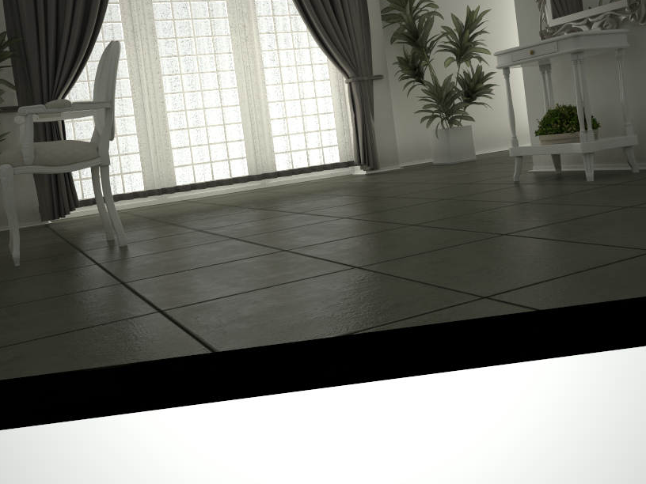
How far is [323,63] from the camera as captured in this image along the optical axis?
6586 millimetres

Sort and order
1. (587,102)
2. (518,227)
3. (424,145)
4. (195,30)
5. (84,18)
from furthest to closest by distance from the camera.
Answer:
(424,145) > (195,30) > (84,18) > (587,102) > (518,227)

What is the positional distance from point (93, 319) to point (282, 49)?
4952 millimetres

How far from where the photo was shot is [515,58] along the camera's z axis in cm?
403

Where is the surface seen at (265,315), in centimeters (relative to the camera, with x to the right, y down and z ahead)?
(-14, 18, 174)

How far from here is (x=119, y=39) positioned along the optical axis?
5.82m

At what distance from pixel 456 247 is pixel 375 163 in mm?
4511

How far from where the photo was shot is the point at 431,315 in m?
1.55

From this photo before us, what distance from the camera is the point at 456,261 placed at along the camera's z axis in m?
2.09

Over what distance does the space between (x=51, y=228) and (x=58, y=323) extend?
11.6ft

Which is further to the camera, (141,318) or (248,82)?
(248,82)

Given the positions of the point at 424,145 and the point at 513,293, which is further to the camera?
the point at 424,145

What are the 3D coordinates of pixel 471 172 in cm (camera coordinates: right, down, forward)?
(115, -54, 539)

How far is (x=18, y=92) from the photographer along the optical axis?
5.40 m

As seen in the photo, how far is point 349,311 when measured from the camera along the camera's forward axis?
1.67 meters

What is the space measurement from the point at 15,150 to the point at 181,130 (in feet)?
9.37

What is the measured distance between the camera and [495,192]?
3.79 meters

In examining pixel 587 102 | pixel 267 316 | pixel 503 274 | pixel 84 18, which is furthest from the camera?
pixel 84 18

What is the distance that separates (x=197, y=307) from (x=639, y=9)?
311cm

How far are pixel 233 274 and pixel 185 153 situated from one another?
12.9 feet

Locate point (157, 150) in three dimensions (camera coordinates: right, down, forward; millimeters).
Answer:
(-1435, -788, 6008)

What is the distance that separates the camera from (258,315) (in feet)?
5.73

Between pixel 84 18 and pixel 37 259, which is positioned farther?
pixel 84 18
